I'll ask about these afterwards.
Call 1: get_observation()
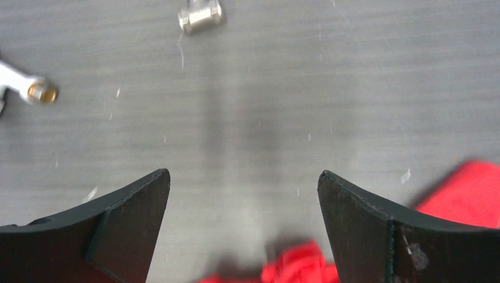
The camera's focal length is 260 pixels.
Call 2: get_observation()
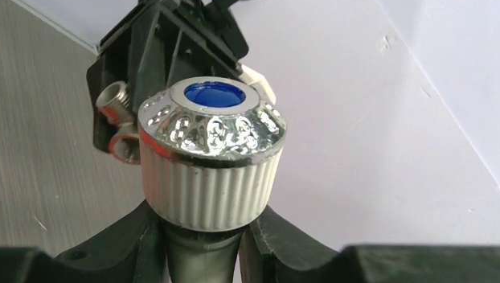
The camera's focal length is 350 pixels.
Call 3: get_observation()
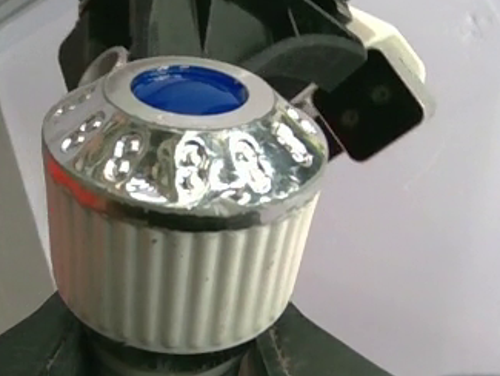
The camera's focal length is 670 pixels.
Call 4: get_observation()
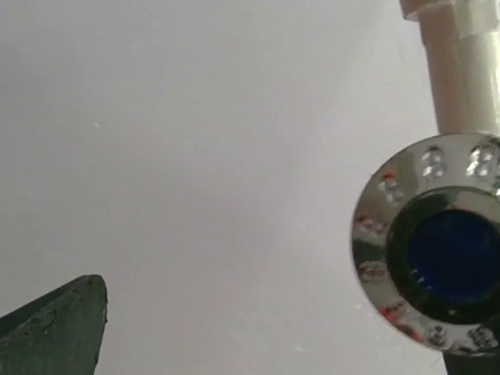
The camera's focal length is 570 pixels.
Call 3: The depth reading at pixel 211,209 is 8.0 cm.
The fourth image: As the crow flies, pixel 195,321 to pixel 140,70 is 27.0 cm.
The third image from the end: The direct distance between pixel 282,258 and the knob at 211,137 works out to 3.0 cm.
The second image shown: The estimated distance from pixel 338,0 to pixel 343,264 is 79.9 cm.
